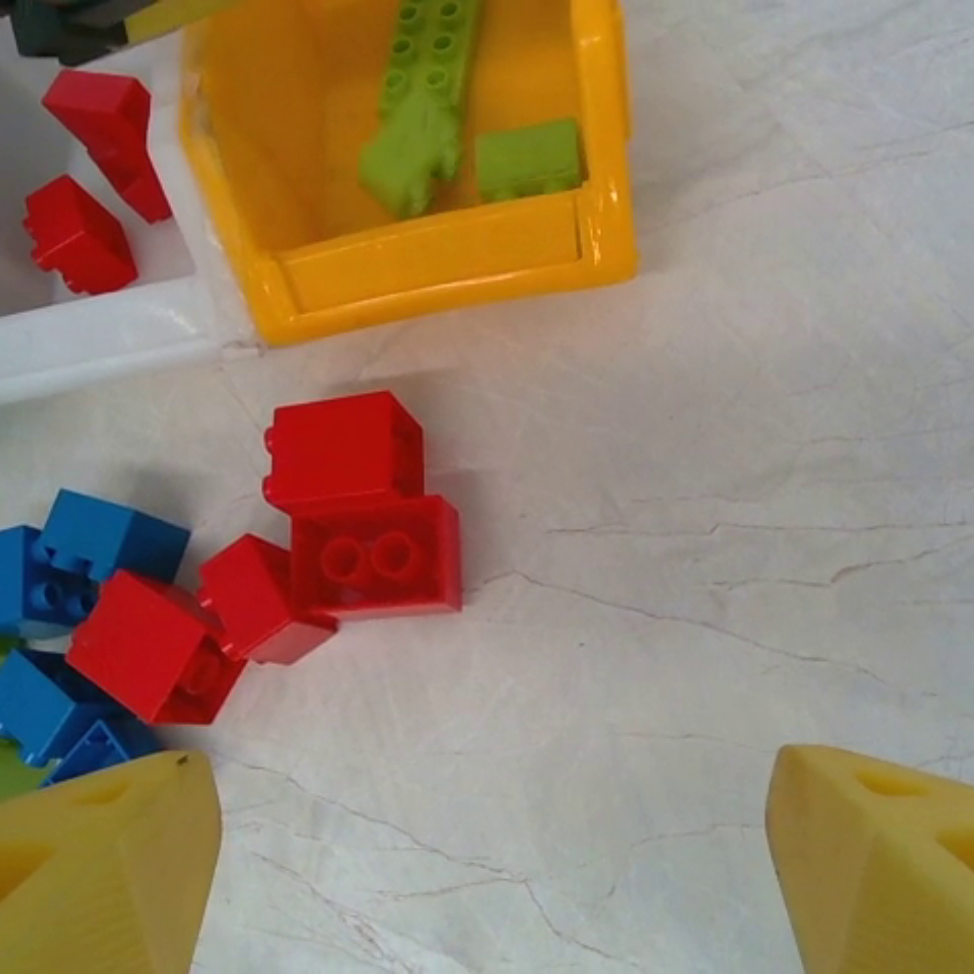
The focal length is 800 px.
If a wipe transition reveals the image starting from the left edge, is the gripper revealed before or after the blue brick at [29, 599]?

after

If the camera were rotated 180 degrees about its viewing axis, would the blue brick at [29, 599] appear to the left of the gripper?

no

